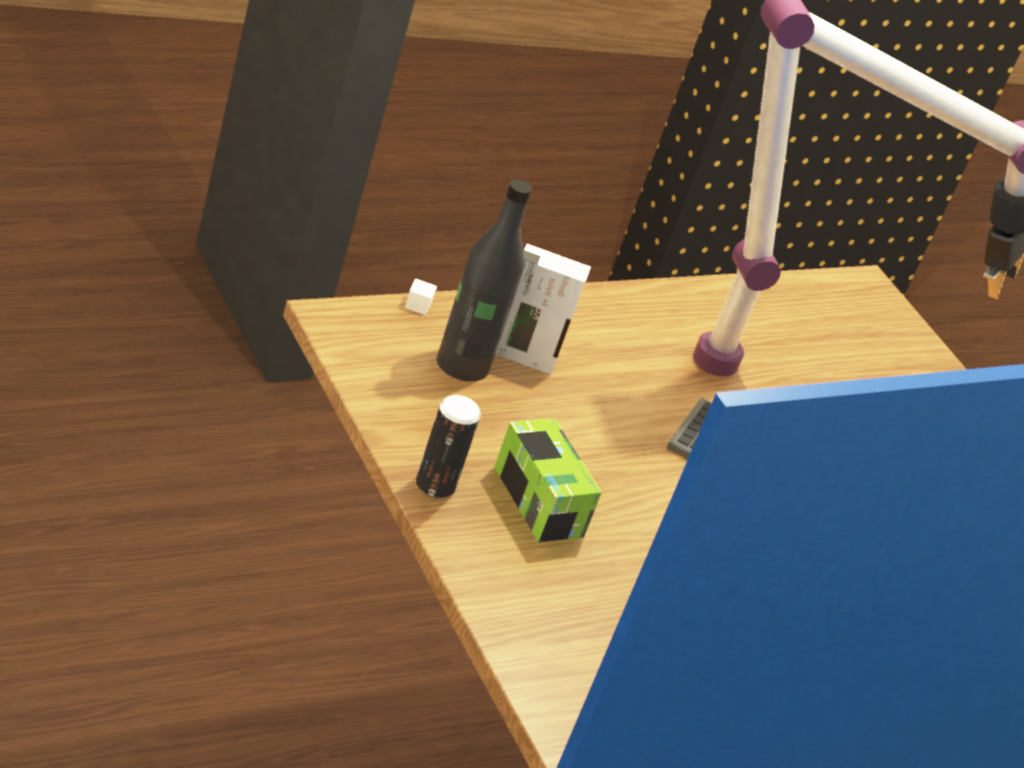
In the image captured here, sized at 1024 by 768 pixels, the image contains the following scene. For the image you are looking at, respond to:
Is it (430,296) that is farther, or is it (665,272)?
(665,272)

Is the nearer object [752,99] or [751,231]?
[751,231]

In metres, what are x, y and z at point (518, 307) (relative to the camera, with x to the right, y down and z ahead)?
(0.009, -0.105, 2.859)

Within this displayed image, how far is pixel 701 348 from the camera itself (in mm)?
3007

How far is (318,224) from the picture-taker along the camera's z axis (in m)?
3.96

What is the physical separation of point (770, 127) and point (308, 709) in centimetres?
137.2

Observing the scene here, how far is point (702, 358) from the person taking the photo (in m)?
3.01

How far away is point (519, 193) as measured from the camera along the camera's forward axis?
268.7 centimetres

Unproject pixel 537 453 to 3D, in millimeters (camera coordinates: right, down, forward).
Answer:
(32, 88, 2638)

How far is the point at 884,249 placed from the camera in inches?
192.48

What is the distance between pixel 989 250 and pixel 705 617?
3.440ft

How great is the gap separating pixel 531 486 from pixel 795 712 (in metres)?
0.46

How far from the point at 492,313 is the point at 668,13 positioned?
3047mm

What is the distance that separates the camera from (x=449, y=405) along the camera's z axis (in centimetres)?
257.7

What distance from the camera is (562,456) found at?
264.7 cm

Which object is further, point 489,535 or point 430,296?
point 430,296

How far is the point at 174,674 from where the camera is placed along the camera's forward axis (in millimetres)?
3518
